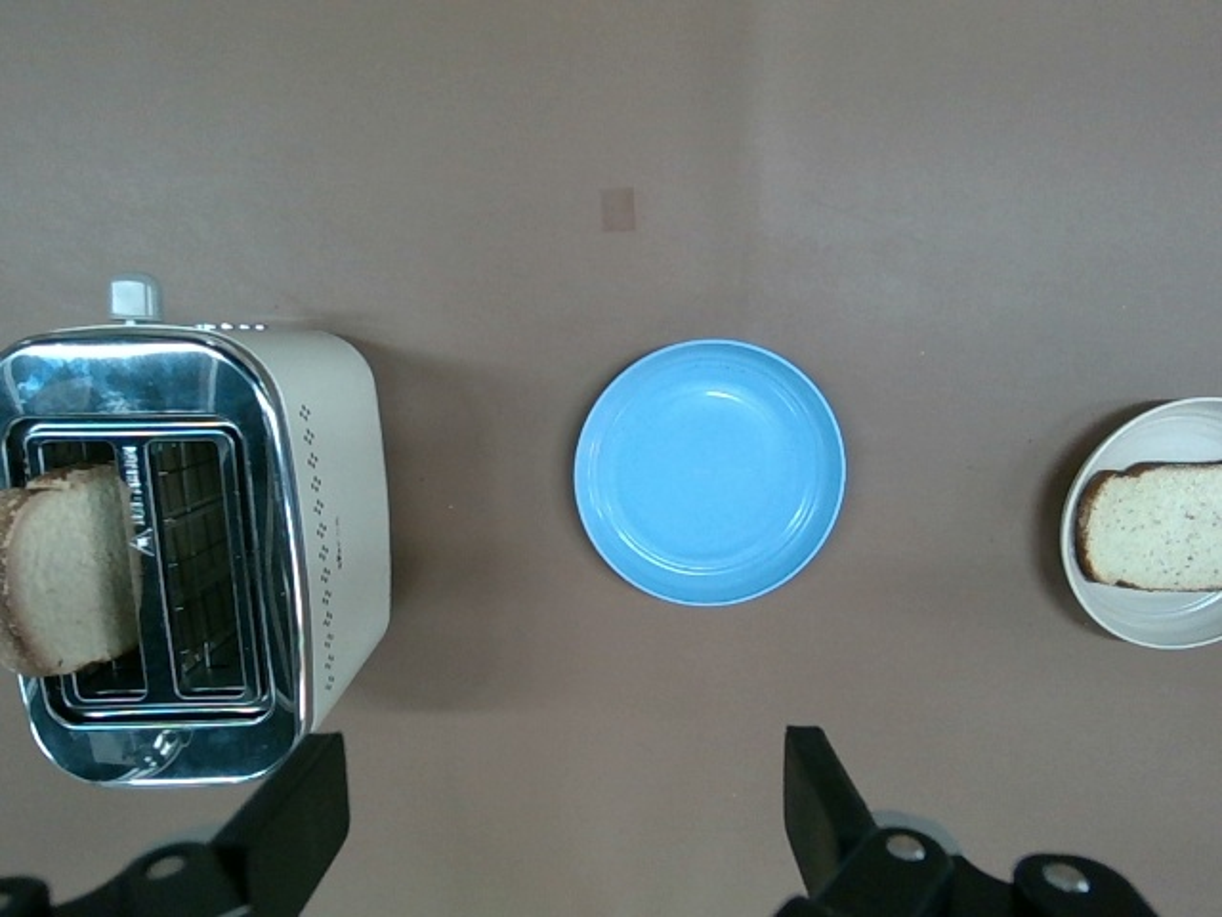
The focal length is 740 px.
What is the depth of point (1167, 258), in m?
0.541
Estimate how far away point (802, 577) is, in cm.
57.7
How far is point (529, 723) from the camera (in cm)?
59.3
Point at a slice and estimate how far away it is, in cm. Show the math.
Location: (1148, 516)
Opposite edges: (1149, 465), (1149, 589)
Apparent span = 589 − 465 = 124 px
Actual span ≈ 9.7 cm
Distance = focal length × actual span / apparent span = 740 × 9.7 / 124 = 57.9 cm
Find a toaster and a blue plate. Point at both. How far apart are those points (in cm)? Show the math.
Toaster: at (239, 430), depth ≈ 36.5 cm
Blue plate: at (711, 449), depth ≈ 55.0 cm
Difference in the image plane ≈ 25.7 cm
Depth difference = 55.0 − 36.5 = 18.5 cm
Straight-line distance = √(difference in the image plane² + depth difference²) = √(25.7² + 18.5²) = 31.7 cm
